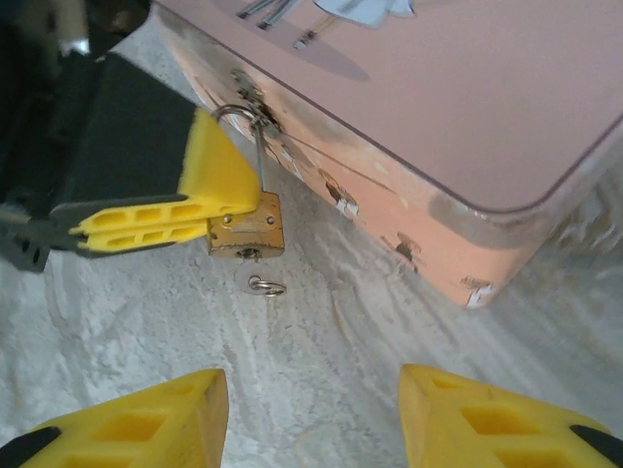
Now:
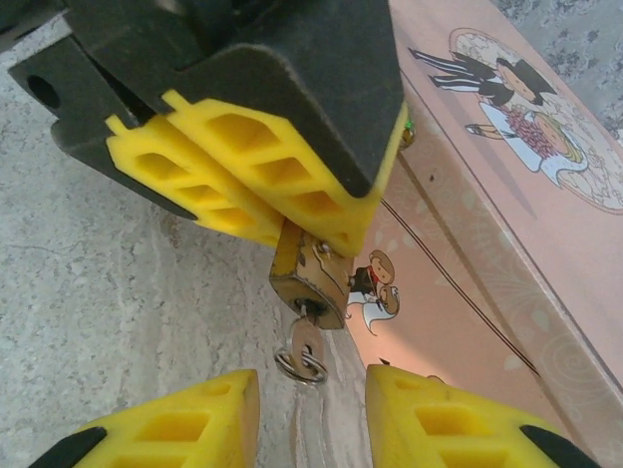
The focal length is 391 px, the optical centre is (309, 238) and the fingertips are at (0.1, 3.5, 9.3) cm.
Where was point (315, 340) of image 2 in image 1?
[260, 267]
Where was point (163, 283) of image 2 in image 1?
[220, 271]
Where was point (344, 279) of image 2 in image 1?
[262, 223]
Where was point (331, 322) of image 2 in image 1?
[271, 253]
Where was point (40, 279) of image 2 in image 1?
[161, 306]
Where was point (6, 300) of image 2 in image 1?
[152, 324]
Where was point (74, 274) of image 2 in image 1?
[174, 294]
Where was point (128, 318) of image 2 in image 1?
[210, 302]
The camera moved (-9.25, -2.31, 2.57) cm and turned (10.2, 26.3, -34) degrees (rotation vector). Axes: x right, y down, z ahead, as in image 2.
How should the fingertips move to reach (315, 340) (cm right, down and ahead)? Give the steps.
In image 1: (260, 267)
Lens distortion: small
Corrected for the turn = (260, 267) rotated by (-10.2, -26.3, 34) degrees = (25, 248)
Parallax in x = 25 - 315 = -290 px
Pixels from centre = 25 - 309 = -284 px
Depth = (focal length × move right - pixels from centre × move ahead) / parallax = (391 × (-9.25) - (-284) × 2.57) / (-290) = (-3616.75 - (-729.88)) / (-290) = -2886.87 / (-290) = 10.0 cm
Right of the camera = (x - centre x) × depth / focal length = (315 - 309) × 10.0 / 391 = 0.2 cm
Down from the camera = (y - centre y) × depth / focal length = (340 - 238) × 10.0 / 391 = 2.6 cm
Offset = (right, down, depth) - fingertips = (0.2, 2.6, 10.0) - (0.1, 3.5, 9.3) = (0.1, -0.9, 0.7) cm
If I closed now, would that point be between the fingertips? maybe
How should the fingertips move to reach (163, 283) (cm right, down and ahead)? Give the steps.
In image 1: (220, 271)
Lens distortion: small
Corrected for the turn = (220, 271) rotated by (-10.2, -26.3, 34) degrees = (-30, 223)
Parallax in x = -30 - 163 = -193 px
Pixels from centre = -30 - 309 = -339 px
Depth = (focal length × move right - pixels from centre × move ahead) / parallax = (391 × (-9.25) - (-339) × 2.57) / (-193) = (-3616.75 - (-871.23)) / (-193) = -2745.52 / (-193) = 14.2 cm
Right of the camera = (x - centre x) × depth / focal length = (163 - 309) × 14.2 / 391 = -5.3 cm
Down from the camera = (y - centre y) × depth / focal length = (283 - 238) × 14.2 / 391 = 1.6 cm
Offset = (right, down, depth) - fingertips = (-5.3, 1.6, 14.2) - (0.1, 3.5, 9.3) = (-5.4, -1.9, 4.9) cm
If I closed now, would that point be between the fingertips? no
